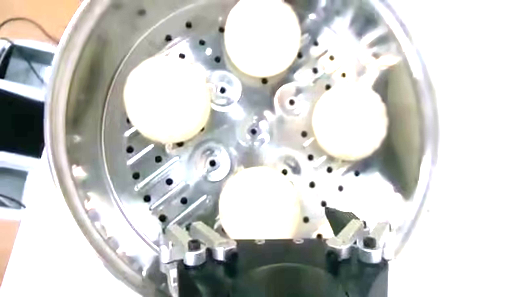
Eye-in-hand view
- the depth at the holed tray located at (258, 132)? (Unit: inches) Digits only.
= 10.5
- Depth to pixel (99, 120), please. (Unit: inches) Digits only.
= 9.0
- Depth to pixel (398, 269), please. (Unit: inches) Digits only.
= 16.8
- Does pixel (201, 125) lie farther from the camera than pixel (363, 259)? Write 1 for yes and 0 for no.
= 1
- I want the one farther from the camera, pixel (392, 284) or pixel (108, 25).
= pixel (392, 284)
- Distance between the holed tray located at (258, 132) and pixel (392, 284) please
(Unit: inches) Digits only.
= 13.8
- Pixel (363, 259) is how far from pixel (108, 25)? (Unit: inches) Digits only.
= 9.6
